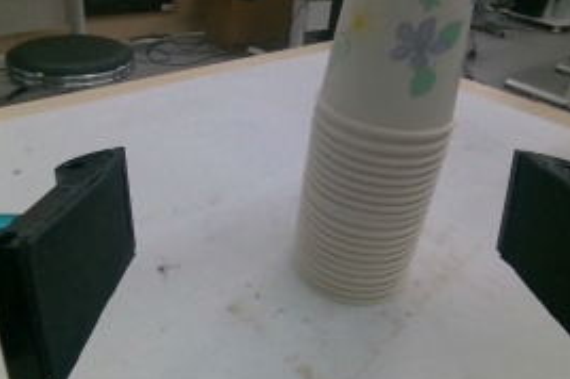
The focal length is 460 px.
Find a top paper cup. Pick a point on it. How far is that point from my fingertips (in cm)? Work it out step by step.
Where the fingertips would meet: at (314, 198), depth ~ 11.4 cm
Top paper cup: at (400, 35), depth ~ 19.5 cm
Ahead = object depth - fingertip depth = 19.5 - 11.4 = 8.1 cm
Right of the fingertips ~ 4.4 cm
Down from the fingertips ~ -6.4 cm
Total distance = sqrt(ahead**2 + right**2 + down**2) = sqrt(8.1**2 + 4.4**2 + (-6.4)**2) = 11.2 cm
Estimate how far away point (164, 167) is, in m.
0.370
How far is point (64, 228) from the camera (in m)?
0.073
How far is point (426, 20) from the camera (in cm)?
19.2
